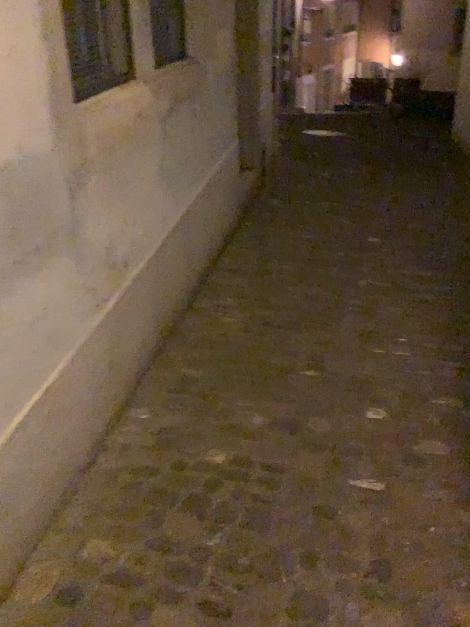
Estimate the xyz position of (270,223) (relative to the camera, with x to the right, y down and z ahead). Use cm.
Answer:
(27, -67, 459)

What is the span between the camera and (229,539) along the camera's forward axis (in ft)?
5.62

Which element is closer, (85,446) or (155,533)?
(155,533)

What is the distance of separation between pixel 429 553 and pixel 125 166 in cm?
158

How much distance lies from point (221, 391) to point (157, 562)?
2.84 ft

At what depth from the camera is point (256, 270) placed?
3664 mm

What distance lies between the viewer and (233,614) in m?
1.50

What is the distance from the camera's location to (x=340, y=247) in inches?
160

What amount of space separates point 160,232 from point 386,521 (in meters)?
1.50

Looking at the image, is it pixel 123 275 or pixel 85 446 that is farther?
pixel 123 275

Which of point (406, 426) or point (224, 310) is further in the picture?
point (224, 310)

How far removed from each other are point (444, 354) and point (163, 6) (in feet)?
6.53

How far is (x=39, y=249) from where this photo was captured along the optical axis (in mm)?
1577

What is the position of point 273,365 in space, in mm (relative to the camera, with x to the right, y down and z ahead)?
(163, 219, 2598)

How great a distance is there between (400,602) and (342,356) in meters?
1.27

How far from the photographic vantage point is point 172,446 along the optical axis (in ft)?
6.85

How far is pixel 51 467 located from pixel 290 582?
718 mm

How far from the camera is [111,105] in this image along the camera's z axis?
2.04 metres

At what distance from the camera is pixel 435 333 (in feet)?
9.33

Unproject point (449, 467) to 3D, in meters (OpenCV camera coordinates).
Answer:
(0.69, 0.49, 1.97)

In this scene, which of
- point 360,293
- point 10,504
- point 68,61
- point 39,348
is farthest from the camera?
point 360,293

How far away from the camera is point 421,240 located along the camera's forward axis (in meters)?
4.13

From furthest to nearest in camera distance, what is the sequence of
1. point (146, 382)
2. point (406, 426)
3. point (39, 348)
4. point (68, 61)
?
point (146, 382)
point (406, 426)
point (68, 61)
point (39, 348)
